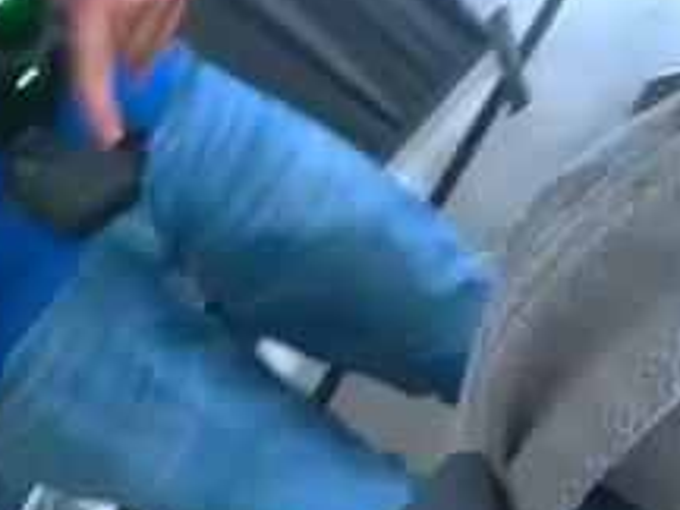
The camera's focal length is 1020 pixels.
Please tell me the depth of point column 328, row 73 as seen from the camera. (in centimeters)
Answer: Close to 227.1 cm.
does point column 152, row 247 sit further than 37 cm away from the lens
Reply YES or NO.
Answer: YES
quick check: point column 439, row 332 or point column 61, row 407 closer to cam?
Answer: Point column 61, row 407 is nearer the lens.
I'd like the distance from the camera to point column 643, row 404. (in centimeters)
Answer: About 9.1 cm.
